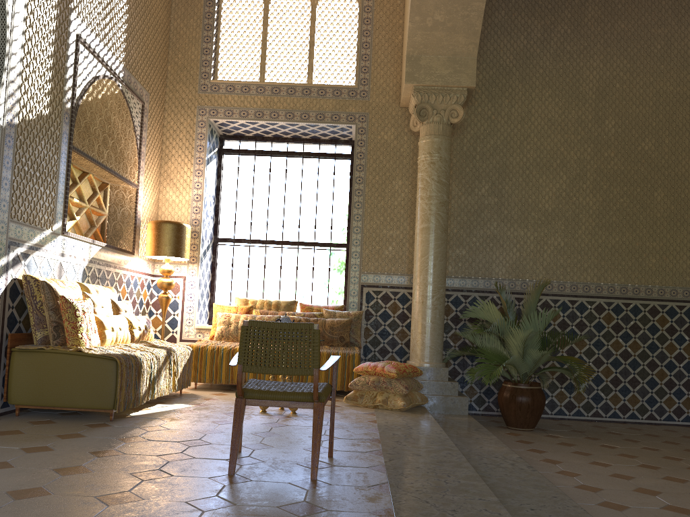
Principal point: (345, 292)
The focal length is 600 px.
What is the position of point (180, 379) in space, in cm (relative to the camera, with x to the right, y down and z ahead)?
(-240, 128, 872)

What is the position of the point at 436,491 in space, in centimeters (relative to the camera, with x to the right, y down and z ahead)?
(68, 149, 447)

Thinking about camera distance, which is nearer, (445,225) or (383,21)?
(445,225)

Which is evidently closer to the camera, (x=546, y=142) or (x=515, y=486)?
(x=515, y=486)

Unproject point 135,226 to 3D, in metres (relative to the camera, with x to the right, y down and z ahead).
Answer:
(-3.57, -1.12, 10.19)

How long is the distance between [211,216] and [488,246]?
545 cm

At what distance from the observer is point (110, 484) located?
4.21 m

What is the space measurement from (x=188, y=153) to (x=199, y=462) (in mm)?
7772

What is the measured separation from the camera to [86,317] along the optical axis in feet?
22.7

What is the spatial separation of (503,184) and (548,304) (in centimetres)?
239

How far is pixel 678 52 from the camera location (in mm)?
11241

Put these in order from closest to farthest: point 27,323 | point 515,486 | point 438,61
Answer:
point 515,486
point 27,323
point 438,61

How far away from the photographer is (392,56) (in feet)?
37.3

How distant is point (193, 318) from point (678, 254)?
9089 mm

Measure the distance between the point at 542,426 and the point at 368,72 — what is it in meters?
7.19

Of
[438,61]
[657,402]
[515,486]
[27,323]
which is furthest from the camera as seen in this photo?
[657,402]

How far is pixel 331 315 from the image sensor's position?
1068cm

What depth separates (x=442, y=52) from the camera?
33.4 ft

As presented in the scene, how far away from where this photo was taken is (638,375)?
10954mm

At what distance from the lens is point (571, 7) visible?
1135 cm

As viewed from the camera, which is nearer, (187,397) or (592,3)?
(187,397)

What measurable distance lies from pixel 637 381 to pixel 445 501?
820 cm

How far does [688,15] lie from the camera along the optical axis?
11.3m
